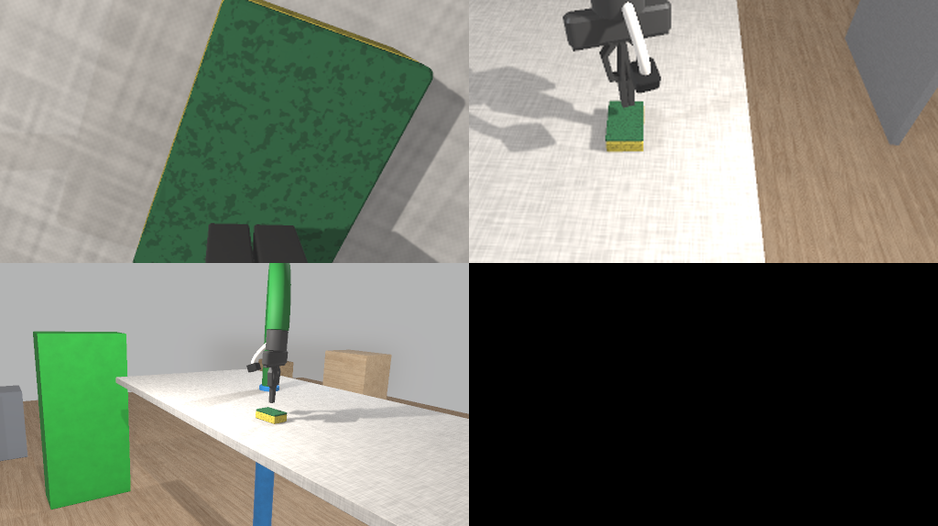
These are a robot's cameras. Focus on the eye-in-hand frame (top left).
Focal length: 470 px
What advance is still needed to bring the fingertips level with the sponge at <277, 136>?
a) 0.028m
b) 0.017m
a
